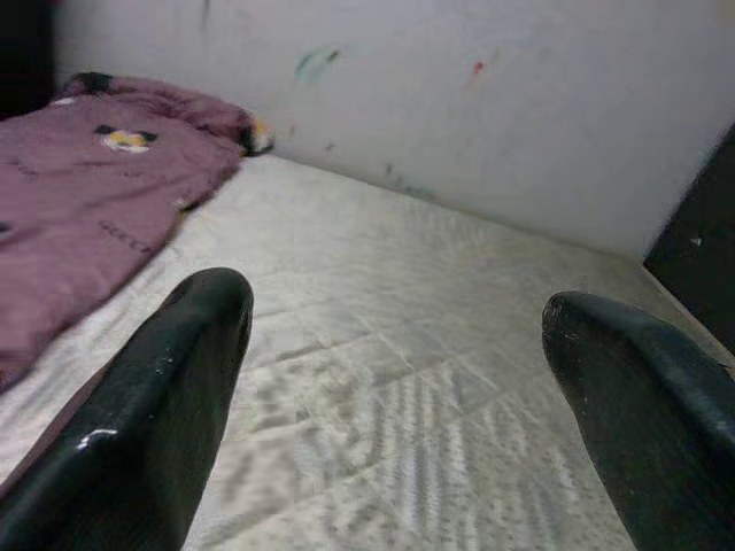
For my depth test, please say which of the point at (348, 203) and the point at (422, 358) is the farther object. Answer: point at (348, 203)
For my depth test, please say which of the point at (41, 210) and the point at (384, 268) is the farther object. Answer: point at (384, 268)
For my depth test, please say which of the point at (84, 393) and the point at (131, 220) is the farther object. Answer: point at (131, 220)
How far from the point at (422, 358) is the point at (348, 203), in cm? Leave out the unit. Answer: 55.3
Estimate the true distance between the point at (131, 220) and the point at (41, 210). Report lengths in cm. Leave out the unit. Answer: 12.5
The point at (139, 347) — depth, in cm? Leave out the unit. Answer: 6.8
